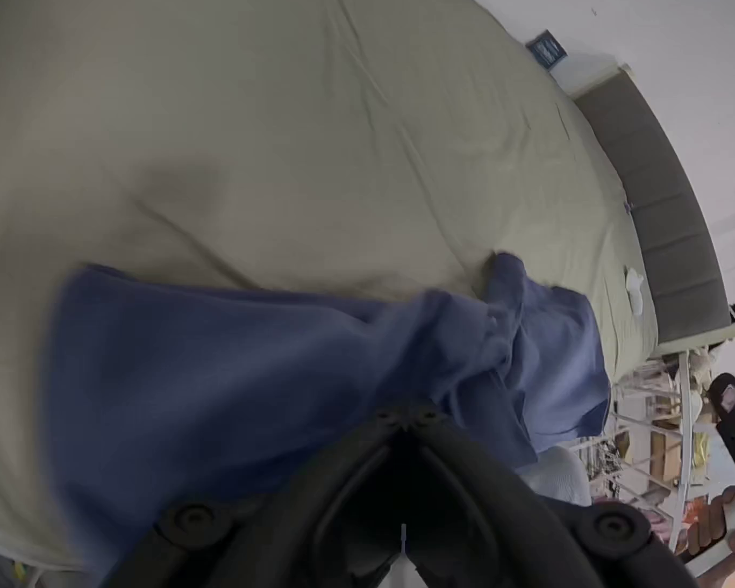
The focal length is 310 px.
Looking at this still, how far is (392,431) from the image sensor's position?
86 mm

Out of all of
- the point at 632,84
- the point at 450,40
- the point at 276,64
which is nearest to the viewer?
the point at 276,64

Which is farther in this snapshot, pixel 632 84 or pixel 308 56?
pixel 632 84

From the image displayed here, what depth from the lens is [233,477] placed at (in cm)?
10.7

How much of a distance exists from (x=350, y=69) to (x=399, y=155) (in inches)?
3.68

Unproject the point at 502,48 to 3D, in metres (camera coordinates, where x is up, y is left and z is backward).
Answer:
(0.600, -0.309, -0.527)

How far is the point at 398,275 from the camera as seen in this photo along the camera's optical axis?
0.633ft

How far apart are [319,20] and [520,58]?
736 millimetres

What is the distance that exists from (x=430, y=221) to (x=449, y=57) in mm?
299

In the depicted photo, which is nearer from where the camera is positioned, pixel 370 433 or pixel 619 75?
pixel 370 433

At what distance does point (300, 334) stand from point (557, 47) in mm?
1437

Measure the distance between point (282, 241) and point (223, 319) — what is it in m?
0.060

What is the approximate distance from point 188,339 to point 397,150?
19.5 cm

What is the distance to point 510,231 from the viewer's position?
0.288m

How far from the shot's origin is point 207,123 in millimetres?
142

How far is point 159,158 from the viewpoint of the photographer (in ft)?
0.412

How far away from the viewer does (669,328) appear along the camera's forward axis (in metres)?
0.657

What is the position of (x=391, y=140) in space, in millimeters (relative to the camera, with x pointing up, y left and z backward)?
(121, -17, -219)

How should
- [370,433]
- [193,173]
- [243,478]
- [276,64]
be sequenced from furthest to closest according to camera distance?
[276,64] → [193,173] → [243,478] → [370,433]

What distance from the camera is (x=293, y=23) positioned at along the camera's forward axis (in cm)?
18.9

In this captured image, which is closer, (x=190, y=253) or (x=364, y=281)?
(x=190, y=253)

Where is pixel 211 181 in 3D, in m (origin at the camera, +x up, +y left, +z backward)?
(0.056, 0.083, -0.140)

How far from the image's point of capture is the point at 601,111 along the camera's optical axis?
0.850 m
